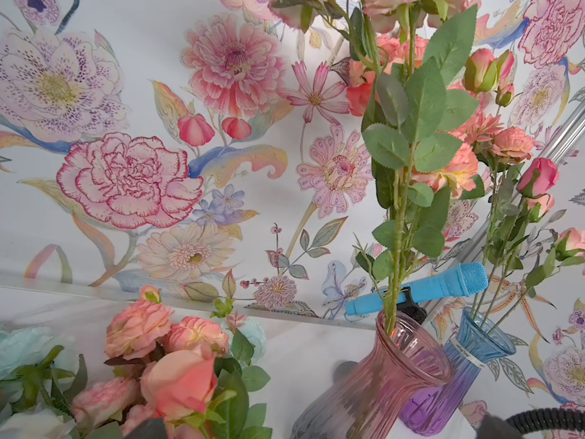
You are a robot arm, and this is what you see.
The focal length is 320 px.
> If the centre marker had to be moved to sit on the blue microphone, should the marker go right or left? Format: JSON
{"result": "right"}
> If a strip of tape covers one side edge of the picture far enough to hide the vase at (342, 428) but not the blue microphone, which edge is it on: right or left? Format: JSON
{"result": "left"}
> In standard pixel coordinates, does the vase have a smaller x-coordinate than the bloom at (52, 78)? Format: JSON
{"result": "no"}
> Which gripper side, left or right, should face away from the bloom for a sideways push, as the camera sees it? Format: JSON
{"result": "right"}
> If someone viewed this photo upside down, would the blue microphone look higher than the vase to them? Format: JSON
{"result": "no"}
